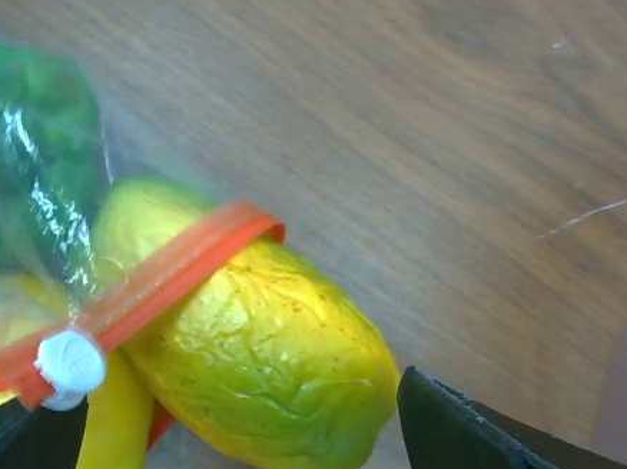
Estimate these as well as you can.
1. my fingertips and the yellow-green fruit @ (264, 369): how far apart (centimeters)?
0.7
2. fingers to the white slider @ (70, 368) how far
I need it in centimeters.
4.6
3. So if I just push forward from here, do I pass within 5 cm of the orange-red zip strip @ (178, 270)?
Yes
4. What is the remaining forward travel for the fingers to reach the orange-red zip strip @ (178, 270) (centimeters)?
2.3
